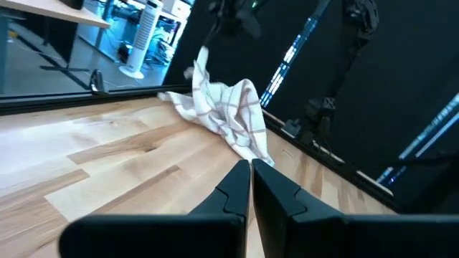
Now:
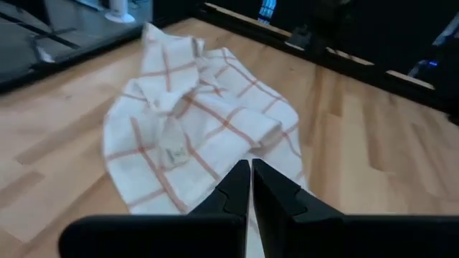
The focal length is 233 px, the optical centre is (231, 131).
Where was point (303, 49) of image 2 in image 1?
[293, 136]
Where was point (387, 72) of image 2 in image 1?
[357, 171]
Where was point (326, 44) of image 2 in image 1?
[313, 138]
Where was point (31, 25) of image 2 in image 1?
[51, 58]
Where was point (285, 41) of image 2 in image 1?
[281, 128]
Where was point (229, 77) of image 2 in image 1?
[237, 142]
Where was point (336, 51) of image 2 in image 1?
[319, 146]
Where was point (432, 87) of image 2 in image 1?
[391, 193]
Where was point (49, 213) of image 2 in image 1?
[91, 205]
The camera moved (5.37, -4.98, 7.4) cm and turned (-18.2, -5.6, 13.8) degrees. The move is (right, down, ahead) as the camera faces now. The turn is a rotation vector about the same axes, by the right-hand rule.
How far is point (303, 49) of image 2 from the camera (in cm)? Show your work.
Match in image 1: (293, 136)
Lens distortion: small
With the camera's turn undone = (293, 136) rotated by (18.2, 5.6, -13.8) degrees = (312, 40)
Parallax in x = 312 - 303 = 9 px, too small to triangulate
Depth by eye: about 63.9 cm
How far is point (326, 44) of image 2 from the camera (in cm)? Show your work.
Match in image 1: (313, 138)
Lens distortion: small
With the camera's turn undone = (313, 138) rotated by (18.2, 5.6, -13.8) degrees = (335, 36)
Parallax in x = 335 - 326 = 9 px, too small to triangulate
Depth by eye: about 60.2 cm
